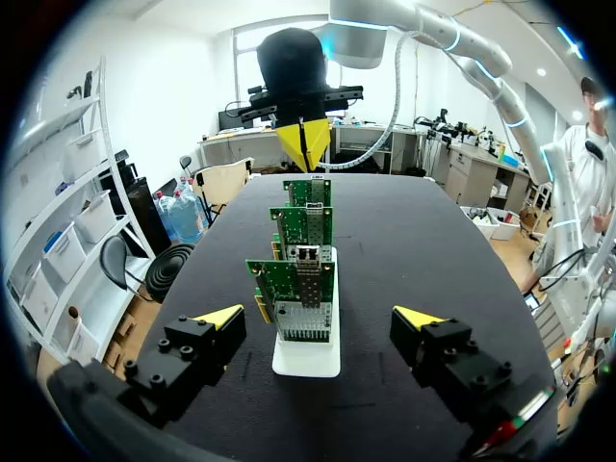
[request] How far away from the viewer does point (255, 134) sit, in millimeters? Roughly is fine. Don't use digits.
[reply] Two thousand one hundred forty-seven millimetres.
[request] Who is nearer to the camera, the metal port cage @ (305, 257) or point (381, 372)?
[reply] The metal port cage @ (305, 257).
[request] How much distance separates the camera from point (267, 128), in millimeters? Roughly is fine. Don't use digits.
[reply] Two thousand three hundred fifty-nine millimetres.
[request] distance from camera to point (377, 106), in millimeters? Roughly is fine. Don't use digits.
[reply] Two thousand three hundred seventy-nine millimetres.
